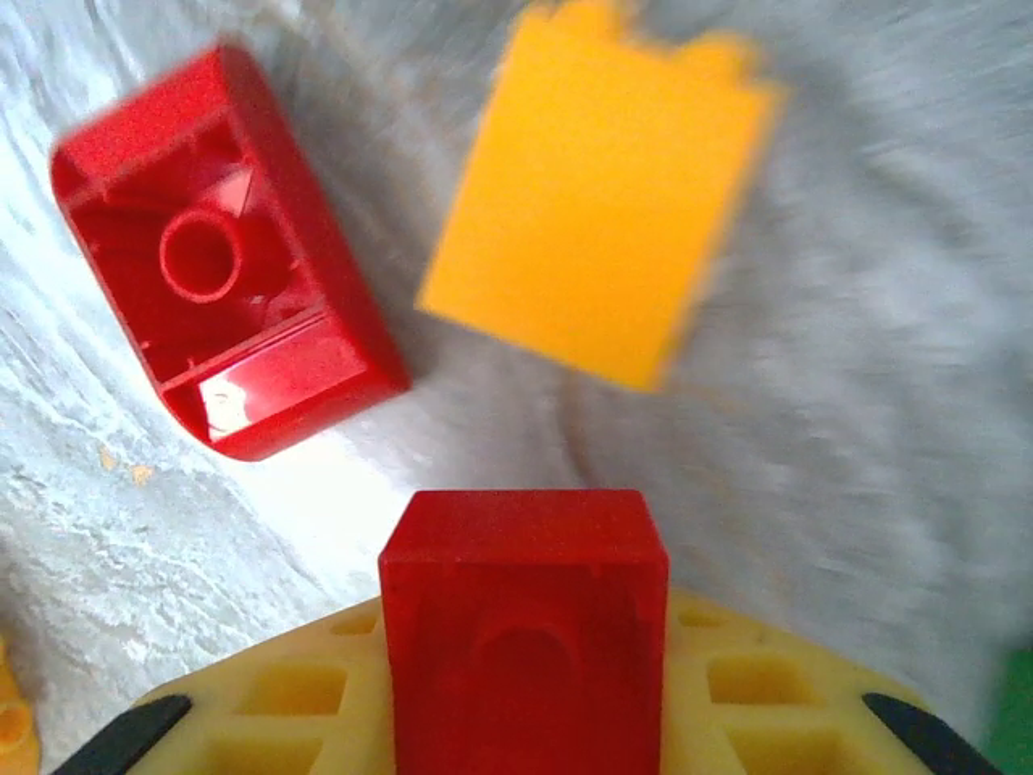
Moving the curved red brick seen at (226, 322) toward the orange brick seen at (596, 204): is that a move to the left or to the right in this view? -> Right
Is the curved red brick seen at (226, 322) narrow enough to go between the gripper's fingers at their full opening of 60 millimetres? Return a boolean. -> True
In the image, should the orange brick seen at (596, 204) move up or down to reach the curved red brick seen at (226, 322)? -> Down
